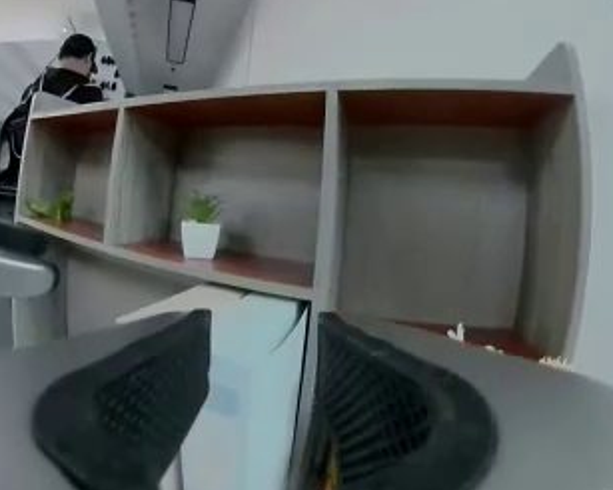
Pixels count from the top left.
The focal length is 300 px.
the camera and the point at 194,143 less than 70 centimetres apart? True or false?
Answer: True
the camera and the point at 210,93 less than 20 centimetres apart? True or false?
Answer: False
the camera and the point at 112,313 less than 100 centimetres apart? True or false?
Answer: True
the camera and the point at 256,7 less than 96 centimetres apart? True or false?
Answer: False
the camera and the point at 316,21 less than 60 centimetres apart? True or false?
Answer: False
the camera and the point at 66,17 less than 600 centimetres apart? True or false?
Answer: True
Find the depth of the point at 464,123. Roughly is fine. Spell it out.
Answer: Thirty-five centimetres
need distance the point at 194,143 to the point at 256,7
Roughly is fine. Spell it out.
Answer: Two hundred eight centimetres
